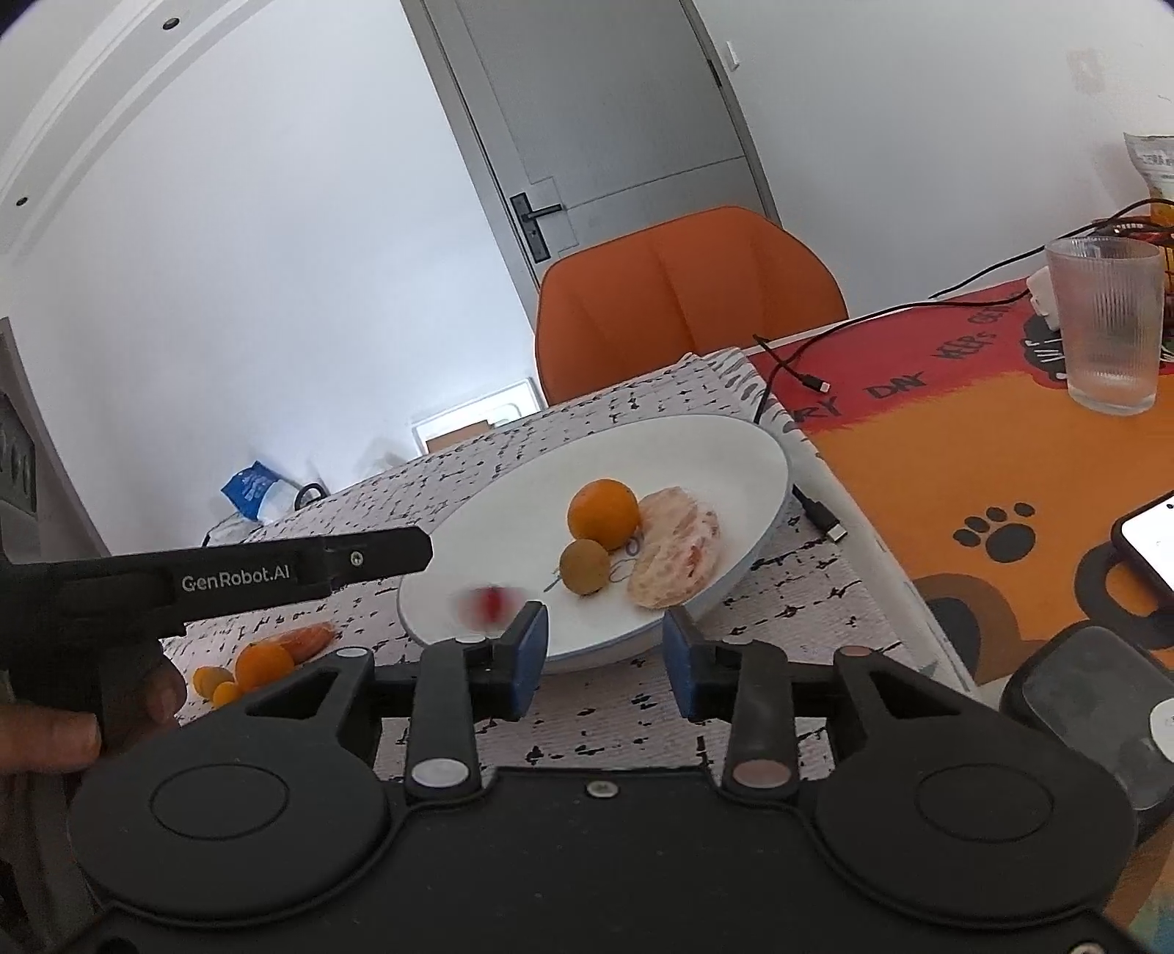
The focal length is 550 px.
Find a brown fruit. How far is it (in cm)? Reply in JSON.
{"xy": [585, 564], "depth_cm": 25.3}
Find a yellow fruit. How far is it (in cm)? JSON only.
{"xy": [605, 511], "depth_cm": 27.8}
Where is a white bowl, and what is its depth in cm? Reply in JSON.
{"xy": [507, 538], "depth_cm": 32.1}
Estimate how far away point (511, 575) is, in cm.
29.9
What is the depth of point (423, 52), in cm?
129.1
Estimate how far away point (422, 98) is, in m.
1.374
